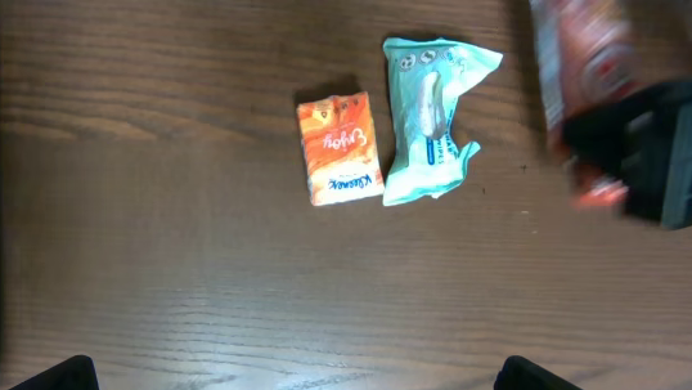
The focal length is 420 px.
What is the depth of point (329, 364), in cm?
32.9
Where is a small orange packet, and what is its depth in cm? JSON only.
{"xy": [333, 117], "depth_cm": 29.5}
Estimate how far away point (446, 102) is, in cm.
29.4
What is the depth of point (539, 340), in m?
0.336
